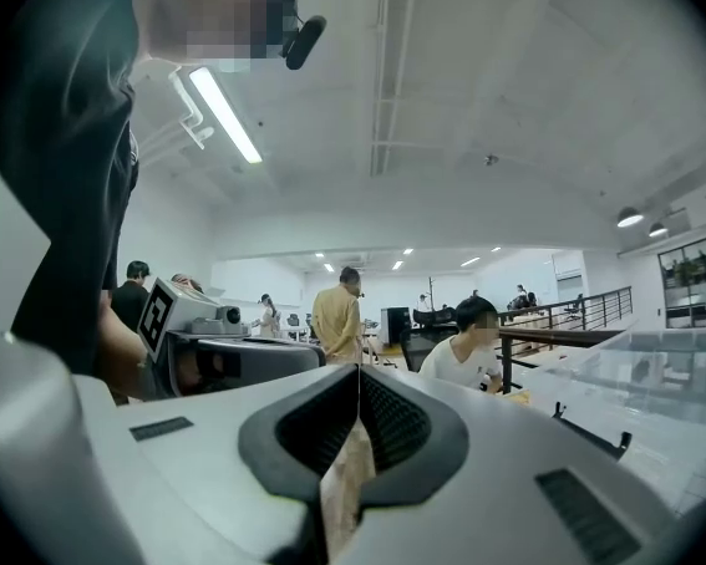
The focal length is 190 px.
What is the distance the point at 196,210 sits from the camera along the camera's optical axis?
8.237 ft

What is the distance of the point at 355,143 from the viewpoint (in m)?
2.21

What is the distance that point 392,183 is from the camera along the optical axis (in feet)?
9.13

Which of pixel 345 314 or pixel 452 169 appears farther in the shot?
pixel 452 169

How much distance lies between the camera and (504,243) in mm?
2712

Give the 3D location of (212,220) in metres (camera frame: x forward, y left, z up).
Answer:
(2.896, 2.598, 1.100)

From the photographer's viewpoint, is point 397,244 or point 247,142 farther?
point 397,244

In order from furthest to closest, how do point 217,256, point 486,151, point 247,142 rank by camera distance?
point 217,256 > point 486,151 > point 247,142

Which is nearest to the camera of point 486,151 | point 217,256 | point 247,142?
point 247,142

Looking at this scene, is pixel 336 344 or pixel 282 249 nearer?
pixel 336 344

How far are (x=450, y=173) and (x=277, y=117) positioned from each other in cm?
282.2

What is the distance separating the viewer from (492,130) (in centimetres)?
176.4

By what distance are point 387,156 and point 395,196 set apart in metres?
0.64

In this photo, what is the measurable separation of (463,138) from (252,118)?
9.341 feet

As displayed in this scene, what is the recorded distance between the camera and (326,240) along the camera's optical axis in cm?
278.8

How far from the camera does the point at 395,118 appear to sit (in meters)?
1.74

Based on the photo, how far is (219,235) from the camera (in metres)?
2.96

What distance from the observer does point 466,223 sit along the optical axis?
2.73m

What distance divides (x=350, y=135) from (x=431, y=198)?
1.60 m

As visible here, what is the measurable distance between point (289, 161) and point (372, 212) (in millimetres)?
1509

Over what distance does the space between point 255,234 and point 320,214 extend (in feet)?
3.76

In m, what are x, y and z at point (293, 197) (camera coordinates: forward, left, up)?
(2.875, 1.005, 1.411)

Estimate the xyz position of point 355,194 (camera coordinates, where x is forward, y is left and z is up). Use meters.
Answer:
(2.810, -0.033, 1.403)
